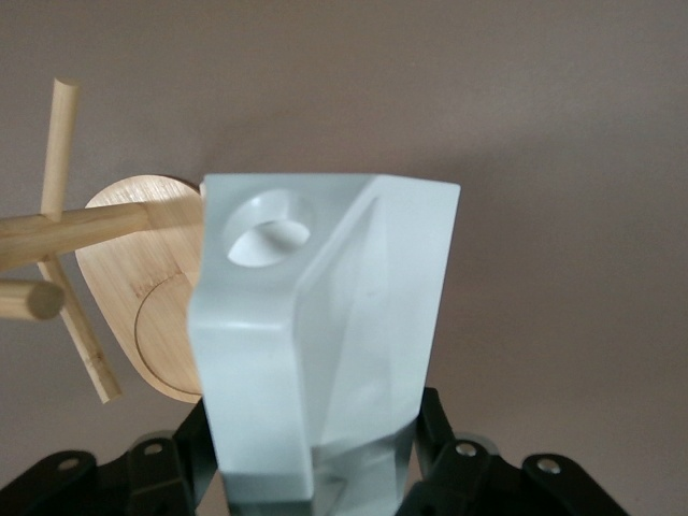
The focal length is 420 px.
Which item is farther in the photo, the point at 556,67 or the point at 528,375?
the point at 528,375

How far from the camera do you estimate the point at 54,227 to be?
224mm

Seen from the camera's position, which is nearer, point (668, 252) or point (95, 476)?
point (95, 476)

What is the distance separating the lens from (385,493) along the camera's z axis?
0.507 feet

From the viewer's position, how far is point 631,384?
0.450m

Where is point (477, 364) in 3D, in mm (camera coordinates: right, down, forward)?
(133, 105, 425)

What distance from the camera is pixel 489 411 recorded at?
43.7 cm

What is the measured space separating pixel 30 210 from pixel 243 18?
24.2 cm

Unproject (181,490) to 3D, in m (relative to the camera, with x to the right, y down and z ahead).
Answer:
(-0.035, 0.049, 0.088)

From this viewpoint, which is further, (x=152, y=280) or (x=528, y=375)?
(x=528, y=375)

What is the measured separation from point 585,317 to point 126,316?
1.467ft

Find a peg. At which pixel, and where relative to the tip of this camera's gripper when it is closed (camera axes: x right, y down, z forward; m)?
(74, 228), offset (-0.150, -0.082, 0.079)

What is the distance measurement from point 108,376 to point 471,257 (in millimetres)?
315

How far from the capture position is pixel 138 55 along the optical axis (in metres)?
0.338

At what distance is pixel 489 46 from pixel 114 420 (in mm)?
490

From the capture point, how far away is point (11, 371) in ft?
1.234

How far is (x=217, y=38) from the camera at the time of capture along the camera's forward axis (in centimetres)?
34.2

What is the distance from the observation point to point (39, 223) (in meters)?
0.214

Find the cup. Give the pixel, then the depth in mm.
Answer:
(323, 323), 120 mm
